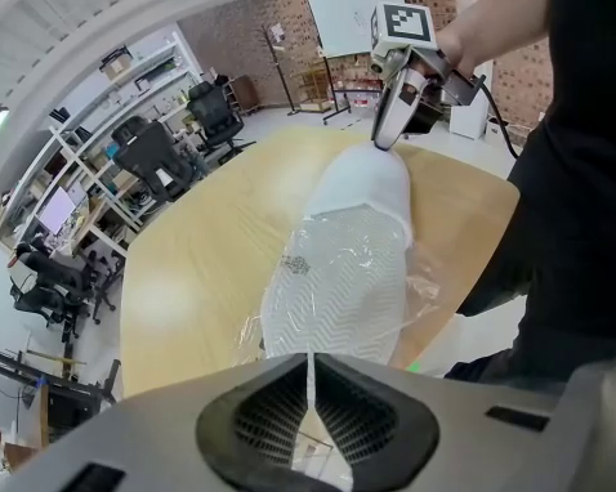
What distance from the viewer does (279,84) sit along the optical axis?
3554 mm

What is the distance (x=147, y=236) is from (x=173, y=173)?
1.563 m

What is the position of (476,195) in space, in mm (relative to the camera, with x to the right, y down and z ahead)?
(221, -71, 208)

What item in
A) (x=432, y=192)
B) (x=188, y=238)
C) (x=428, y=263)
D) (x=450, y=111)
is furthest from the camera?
(x=450, y=111)

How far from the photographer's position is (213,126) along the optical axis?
7.869 feet

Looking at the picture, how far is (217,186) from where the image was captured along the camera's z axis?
0.444m

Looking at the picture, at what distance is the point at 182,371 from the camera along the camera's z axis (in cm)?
18.0

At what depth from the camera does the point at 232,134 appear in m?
2.328

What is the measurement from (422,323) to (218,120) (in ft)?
10.394

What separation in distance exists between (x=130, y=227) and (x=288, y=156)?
3321mm

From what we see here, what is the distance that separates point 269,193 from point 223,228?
101mm

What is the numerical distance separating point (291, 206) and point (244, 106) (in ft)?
19.579

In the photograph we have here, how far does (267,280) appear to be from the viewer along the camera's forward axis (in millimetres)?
225

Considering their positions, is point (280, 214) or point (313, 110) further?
point (313, 110)

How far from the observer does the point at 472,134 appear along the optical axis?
1489 millimetres

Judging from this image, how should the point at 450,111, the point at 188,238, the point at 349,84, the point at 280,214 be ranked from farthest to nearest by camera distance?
1. the point at 349,84
2. the point at 450,111
3. the point at 188,238
4. the point at 280,214

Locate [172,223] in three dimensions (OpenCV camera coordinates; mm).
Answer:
(-326, -59, 415)

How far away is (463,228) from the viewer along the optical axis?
7.35 inches

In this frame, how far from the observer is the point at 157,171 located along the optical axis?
1486 millimetres

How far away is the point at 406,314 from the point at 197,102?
3.242 metres

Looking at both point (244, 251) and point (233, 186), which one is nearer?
point (244, 251)

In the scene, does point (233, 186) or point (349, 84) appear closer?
point (233, 186)

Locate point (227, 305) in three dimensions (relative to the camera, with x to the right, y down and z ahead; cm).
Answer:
(-9.8, 7.2, 21.9)
